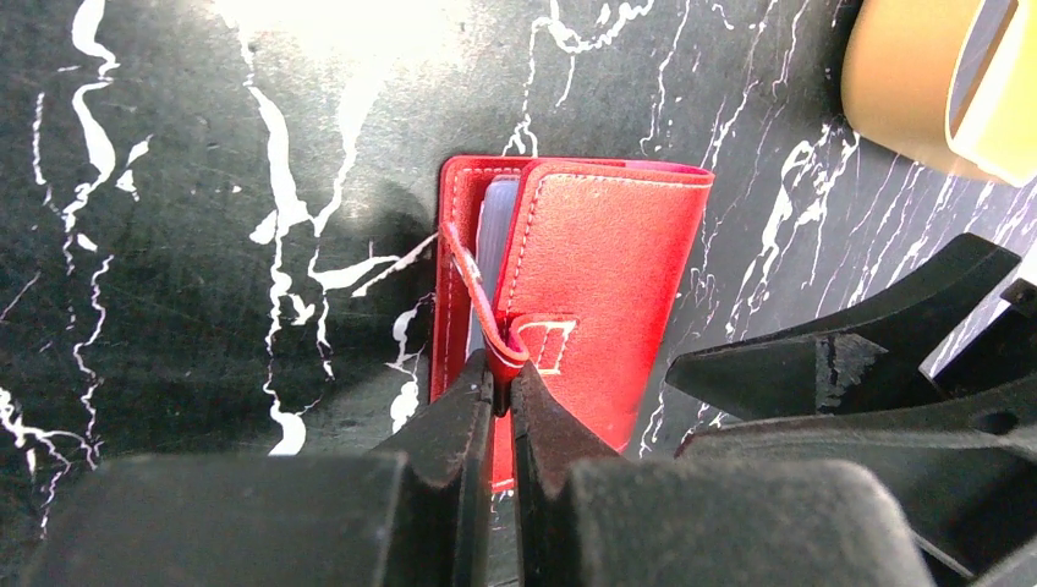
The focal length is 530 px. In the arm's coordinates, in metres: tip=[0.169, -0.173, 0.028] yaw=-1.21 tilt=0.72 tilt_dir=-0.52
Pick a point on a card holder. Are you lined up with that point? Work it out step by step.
Card holder: pixel (607, 217)
Spot straight below the gripper: (469, 336)
Gap right in the picture ~ 0.026 m
Gap up in the picture ~ 0.040 m
Picture right, in the arm's axes = (cos(yaw), sin(yaw)) = (cos(-1.21), sin(-1.21)) = (0.353, -0.936)
Picture up, in the arm's axes = (-sin(yaw), cos(yaw)) = (0.936, 0.353)
Move = gap right * picture right + gap up * picture up = 0.026 * (0.353, -0.936) + 0.040 * (0.936, 0.353) = (0.047, -0.010) m
Goal = tip + move = (0.169, -0.173) + (0.047, -0.010) = (0.216, -0.183) m
Distance to move = sqrt(0.047**2 + (-0.010)**2) = 0.048 m
Lined up (within 0.02 m)? 0.048 >= 0.02, so no
